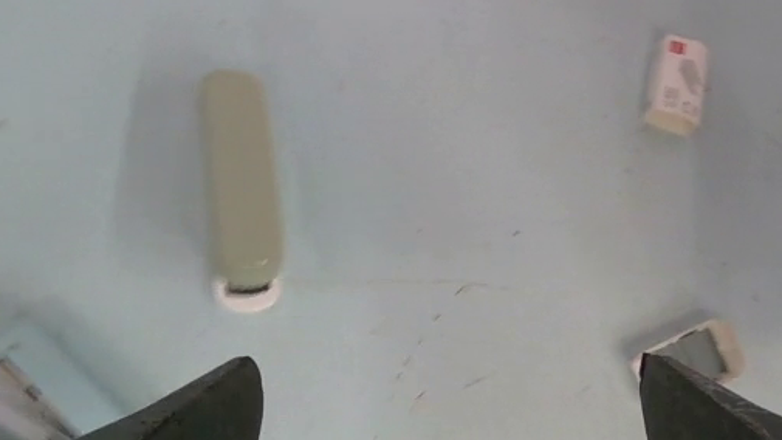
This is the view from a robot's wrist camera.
How far should the jaws open to grab the small box at (679, 78)?
33 mm

what length is the small box at (679, 78)
57 mm

What's the z-distance of the small box at (679, 78) from the camera?
392 mm

